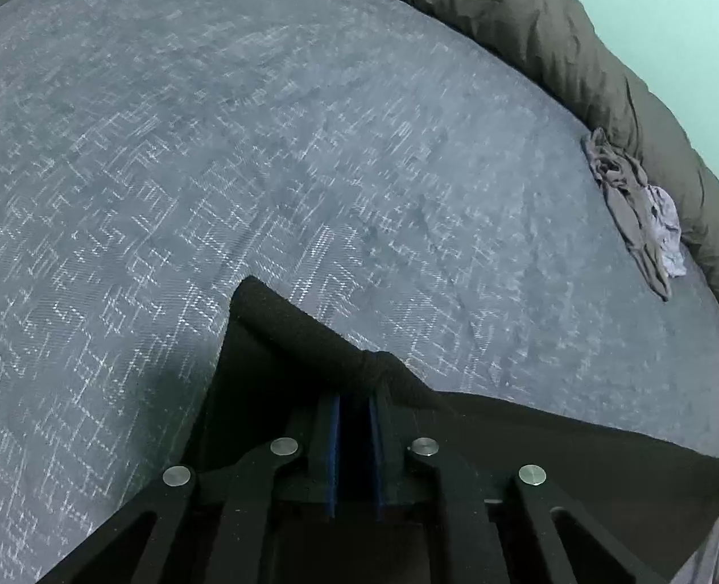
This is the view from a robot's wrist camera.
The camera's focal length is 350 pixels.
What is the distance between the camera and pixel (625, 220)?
Depth: 373 millimetres.
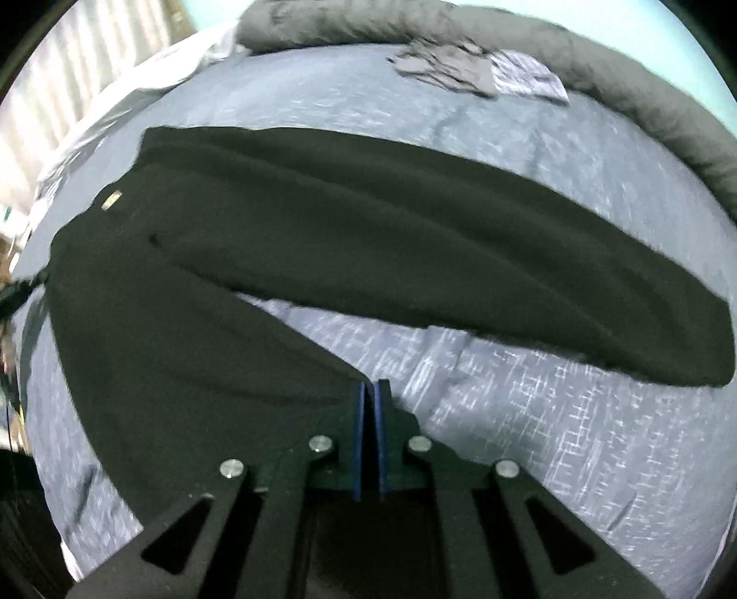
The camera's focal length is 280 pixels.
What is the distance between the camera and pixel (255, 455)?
Depth: 134 millimetres.
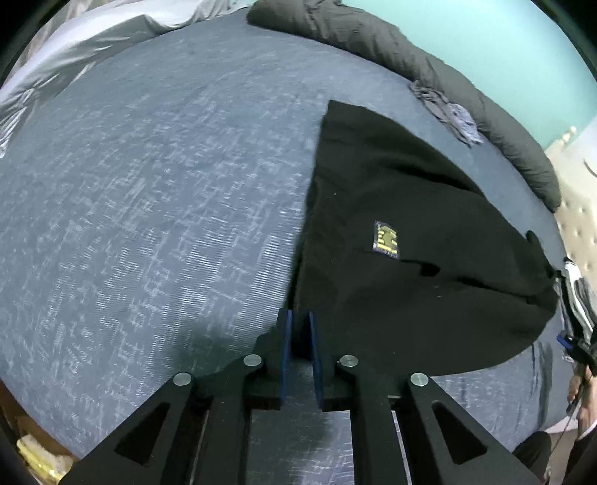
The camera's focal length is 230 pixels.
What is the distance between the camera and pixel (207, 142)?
Depth: 211 millimetres.
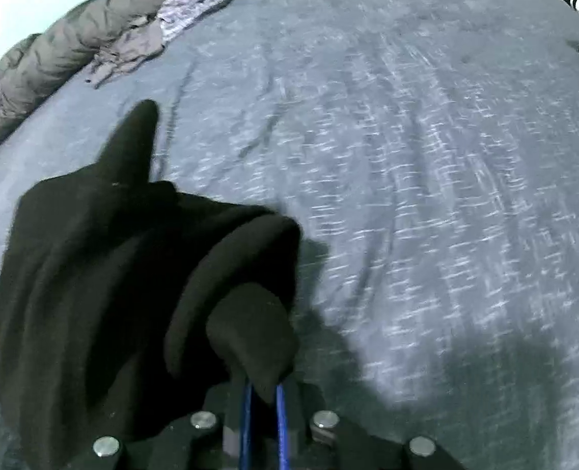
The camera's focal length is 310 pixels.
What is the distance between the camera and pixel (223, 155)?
Depth: 246 millimetres.
